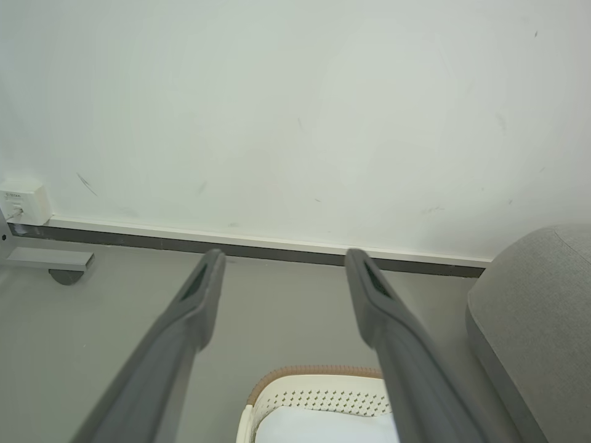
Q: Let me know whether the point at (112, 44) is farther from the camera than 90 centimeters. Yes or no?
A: no
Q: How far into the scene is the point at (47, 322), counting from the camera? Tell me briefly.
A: I'd estimate 56.3 centimeters.
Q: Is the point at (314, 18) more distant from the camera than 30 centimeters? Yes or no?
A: yes
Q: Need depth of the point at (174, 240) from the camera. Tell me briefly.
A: Roughly 78.0 centimeters.
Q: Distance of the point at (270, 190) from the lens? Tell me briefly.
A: That's 72.7 centimeters.
